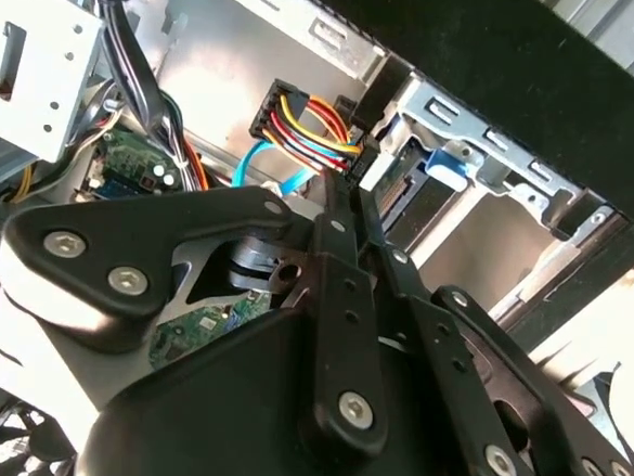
What's the spatial distance between the spot at 124,324 and the spot at 591,361, in m? No need to be exact.
0.49
Find the distance between the spot at 124,324 and the camera. Answer in m. No need to be exact.
0.07
Let me check the distance from the spot at 28,113 to the spot at 301,368. Answer in m. No need to be exact.
0.15
